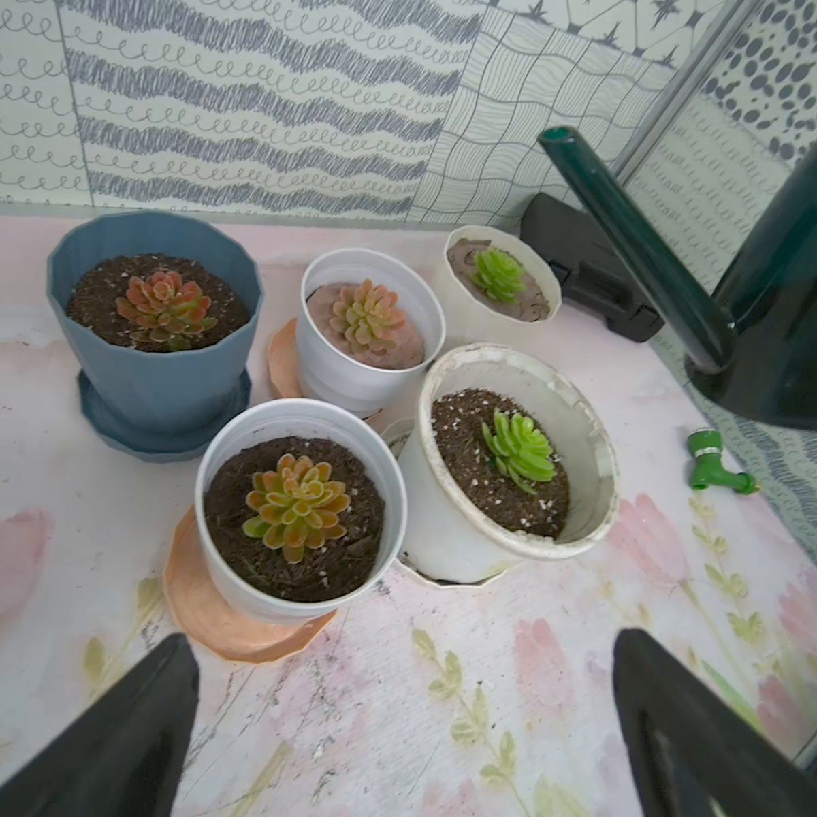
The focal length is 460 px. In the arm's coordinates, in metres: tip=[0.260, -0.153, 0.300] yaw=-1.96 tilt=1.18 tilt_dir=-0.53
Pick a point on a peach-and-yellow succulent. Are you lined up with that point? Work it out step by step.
Peach-and-yellow succulent: pixel (293, 500)
Spot straight below the gripper: (273, 756)
Gap right in the picture: about -0.018 m (measured in the arm's xy plane; from this camera angle, the point appears right of the landing spot)
Gap up in the picture: about 0.113 m
Picture right, in the arm's axes = (cos(yaw), sin(yaw)) = (cos(-1.96), sin(-1.96)) = (-0.379, -0.925)
Picture up, in the arm's axes = (-sin(yaw), cos(yaw)) = (0.925, -0.379)
Move = gap right * picture right + gap up * picture up = -0.018 * (-0.379, -0.925) + 0.113 * (0.925, -0.379) = (0.111, -0.026) m
New position = tip + move = (0.260, -0.153) + (0.111, -0.026) = (0.371, -0.179) m
Distance to move = sqrt(0.111^2 + (-0.026)^2) = 0.114 m
Lined up (within 0.02 m)? 0.114 >= 0.02, so no
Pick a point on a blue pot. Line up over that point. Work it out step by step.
Blue pot: pixel (166, 393)
Spot straight below the gripper: (273, 756)
Gap right in the picture: about -0.115 m
Gap up in the picture: about 0.187 m
Picture right, in the arm's axes = (cos(yaw), sin(yaw)) = (cos(-1.96), sin(-1.96)) = (-0.379, -0.925)
Picture up, in the arm's axes = (-sin(yaw), cos(yaw)) = (0.925, -0.379)
Move = gap right * picture right + gap up * picture up = -0.115 * (-0.379, -0.925) + 0.187 * (0.925, -0.379) = (0.217, 0.036) m
New position = tip + move = (0.260, -0.153) + (0.217, 0.036) = (0.477, -0.117) m
Distance to move = sqrt(0.217^2 + 0.036^2) = 0.220 m
Lined up before moving (within 0.02 m)? 0.220 >= 0.02, so no
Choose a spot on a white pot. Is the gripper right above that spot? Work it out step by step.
White pot: pixel (461, 549)
Spot straight below the gripper: (273, 756)
Gap right in the picture: about 0.107 m
Gap up in the picture: about 0.112 m
Picture right, in the arm's axes = (cos(yaw), sin(yaw)) = (cos(-1.96), sin(-1.96)) = (-0.379, -0.925)
Picture up, in the arm's axes = (-sin(yaw), cos(yaw)) = (0.925, -0.379)
Move = gap right * picture right + gap up * picture up = 0.107 * (-0.379, -0.925) + 0.112 * (0.925, -0.379) = (0.063, -0.141) m
New position = tip + move = (0.260, -0.153) + (0.063, -0.141) = (0.323, -0.294) m
Distance to move = sqrt(0.063^2 + (-0.141)^2) = 0.154 m
Lined up (within 0.02 m)? 0.154 >= 0.02, so no
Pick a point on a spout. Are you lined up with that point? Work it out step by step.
Spout: pixel (697, 318)
Spot straight below the gripper: (273, 756)
Gap right in the picture: about 0.154 m
Gap up in the picture: about 0.151 m
Picture right, in the arm's axes = (cos(yaw), sin(yaw)) = (cos(-1.96), sin(-1.96)) = (-0.379, -0.925)
Picture up, in the arm's axes = (-sin(yaw), cos(yaw)) = (0.925, -0.379)
Move = gap right * picture right + gap up * picture up = 0.154 * (-0.379, -0.925) + 0.151 * (0.925, -0.379) = (0.081, -0.200) m
New position = tip + move = (0.260, -0.153) + (0.081, -0.200) = (0.341, -0.353) m
Distance to move = sqrt(0.081^2 + (-0.200)^2) = 0.216 m
Lined up (within 0.02 m)? 0.216 >= 0.02, so no
